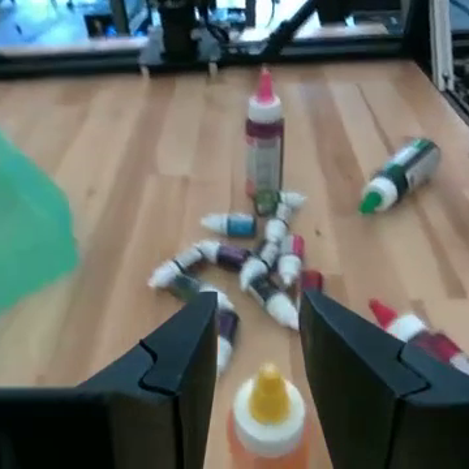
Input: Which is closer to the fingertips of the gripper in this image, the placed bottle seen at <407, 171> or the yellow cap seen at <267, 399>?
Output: the yellow cap
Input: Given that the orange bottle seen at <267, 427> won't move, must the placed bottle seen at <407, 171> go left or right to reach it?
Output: left
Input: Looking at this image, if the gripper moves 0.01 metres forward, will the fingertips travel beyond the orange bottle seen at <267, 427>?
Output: no
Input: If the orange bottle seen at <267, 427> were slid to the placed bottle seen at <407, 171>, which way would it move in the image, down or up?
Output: up
